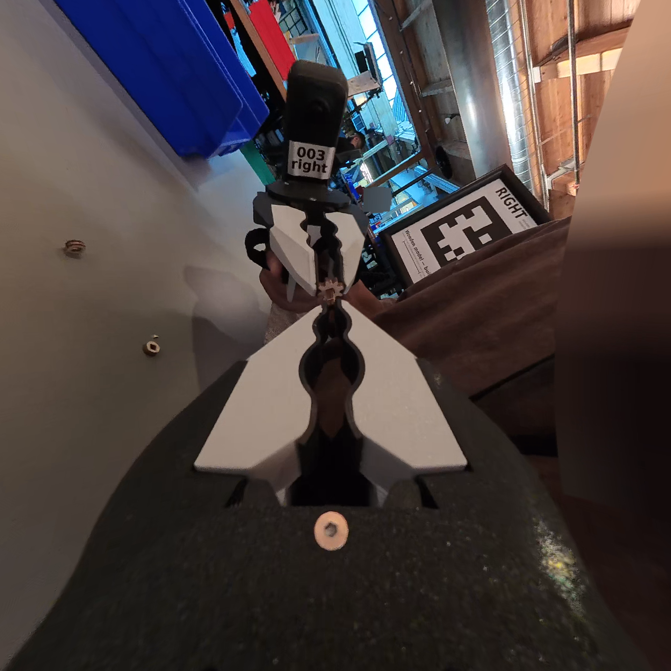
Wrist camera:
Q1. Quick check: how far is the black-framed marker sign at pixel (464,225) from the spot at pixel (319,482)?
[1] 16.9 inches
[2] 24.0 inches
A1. [2] 24.0 inches

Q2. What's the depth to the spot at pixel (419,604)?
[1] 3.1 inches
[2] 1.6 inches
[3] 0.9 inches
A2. [2] 1.6 inches

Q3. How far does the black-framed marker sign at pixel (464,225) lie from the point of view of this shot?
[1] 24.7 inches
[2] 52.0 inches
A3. [1] 24.7 inches

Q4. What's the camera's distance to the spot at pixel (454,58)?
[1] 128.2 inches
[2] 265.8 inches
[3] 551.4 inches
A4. [1] 128.2 inches

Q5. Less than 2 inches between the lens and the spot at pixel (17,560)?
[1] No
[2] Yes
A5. [1] No

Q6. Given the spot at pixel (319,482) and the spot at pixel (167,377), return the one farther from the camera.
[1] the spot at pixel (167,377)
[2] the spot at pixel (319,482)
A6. [2] the spot at pixel (319,482)

